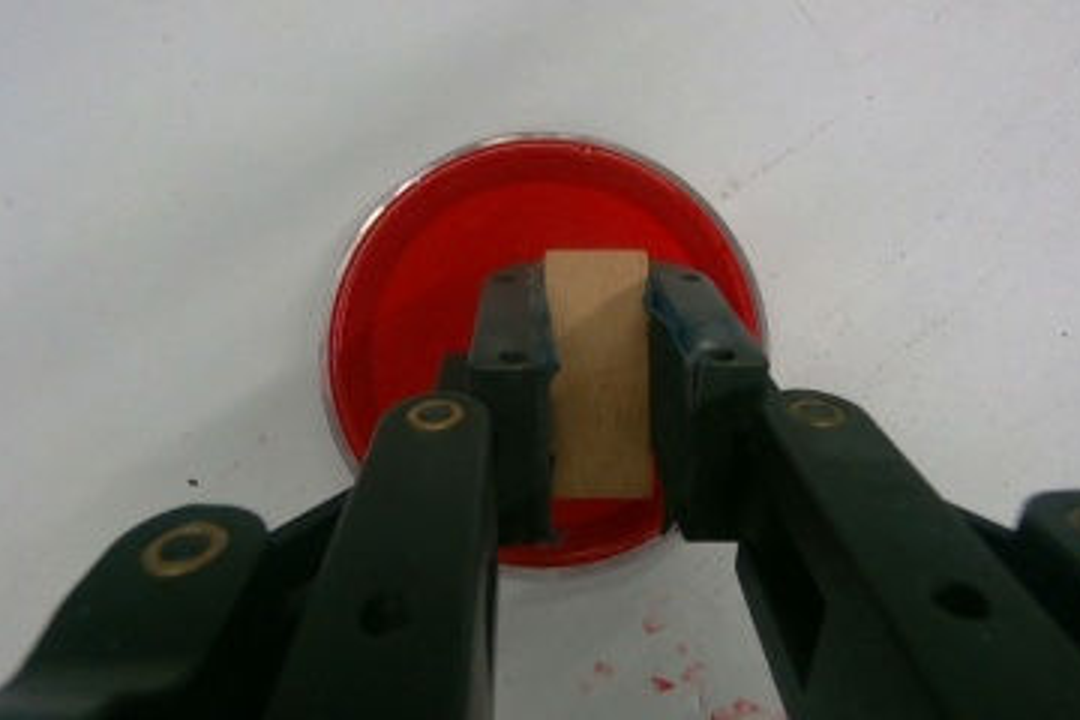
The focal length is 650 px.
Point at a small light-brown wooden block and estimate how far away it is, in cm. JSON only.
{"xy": [595, 277], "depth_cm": 10.2}
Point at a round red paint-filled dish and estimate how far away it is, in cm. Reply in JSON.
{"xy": [523, 196], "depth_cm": 12.1}
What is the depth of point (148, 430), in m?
0.13
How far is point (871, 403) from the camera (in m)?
0.13
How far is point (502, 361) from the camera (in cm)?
8.3
